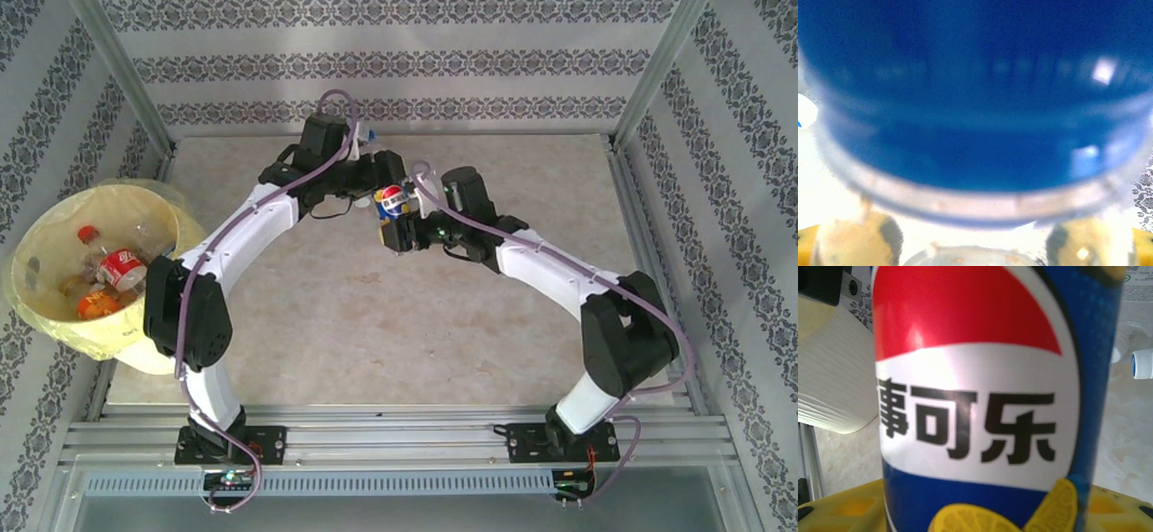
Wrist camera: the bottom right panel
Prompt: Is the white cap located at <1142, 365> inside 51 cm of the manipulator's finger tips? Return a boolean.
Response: True

